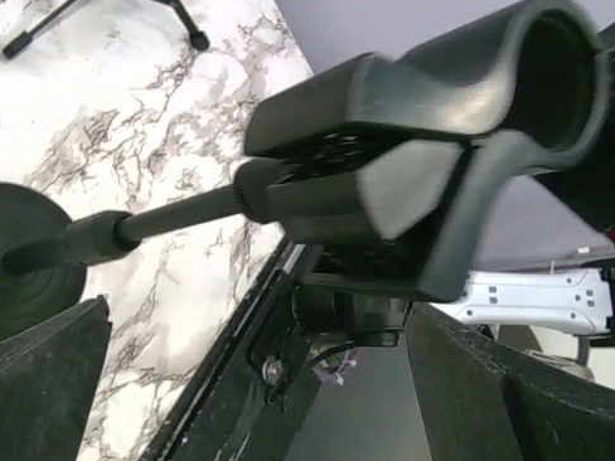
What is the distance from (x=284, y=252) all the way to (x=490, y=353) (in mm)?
451

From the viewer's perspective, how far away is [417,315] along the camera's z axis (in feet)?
0.45

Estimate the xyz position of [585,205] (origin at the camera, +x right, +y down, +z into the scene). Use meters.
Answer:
(0.121, -0.010, 0.221)

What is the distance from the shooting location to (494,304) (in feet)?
1.51

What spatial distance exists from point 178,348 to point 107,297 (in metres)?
0.08

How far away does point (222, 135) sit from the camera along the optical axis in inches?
19.60

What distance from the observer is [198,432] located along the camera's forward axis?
41.8 cm

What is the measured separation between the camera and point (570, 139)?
0.14 m

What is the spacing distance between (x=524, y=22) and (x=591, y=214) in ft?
0.43

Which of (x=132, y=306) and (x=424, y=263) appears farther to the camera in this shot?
(x=132, y=306)

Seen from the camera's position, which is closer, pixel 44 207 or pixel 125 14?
pixel 44 207

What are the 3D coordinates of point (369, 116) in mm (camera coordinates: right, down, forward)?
(11, -21, 93)

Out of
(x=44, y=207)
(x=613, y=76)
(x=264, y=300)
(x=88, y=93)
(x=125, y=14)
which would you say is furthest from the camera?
(x=264, y=300)

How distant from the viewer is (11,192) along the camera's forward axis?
31.1 cm

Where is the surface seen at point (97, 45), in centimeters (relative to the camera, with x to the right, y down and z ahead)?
(-17.2, -15.1, 39.7)

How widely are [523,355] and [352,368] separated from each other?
530 millimetres

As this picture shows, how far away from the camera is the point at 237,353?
1.538ft

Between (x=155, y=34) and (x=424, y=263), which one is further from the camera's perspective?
(x=155, y=34)

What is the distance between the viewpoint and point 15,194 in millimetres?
312

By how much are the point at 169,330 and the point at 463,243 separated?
1.133 feet

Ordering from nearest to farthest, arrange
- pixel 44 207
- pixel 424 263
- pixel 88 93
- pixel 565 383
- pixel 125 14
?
pixel 565 383 → pixel 424 263 → pixel 44 207 → pixel 88 93 → pixel 125 14

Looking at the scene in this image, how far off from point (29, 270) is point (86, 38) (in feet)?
0.68

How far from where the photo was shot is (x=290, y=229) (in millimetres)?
119
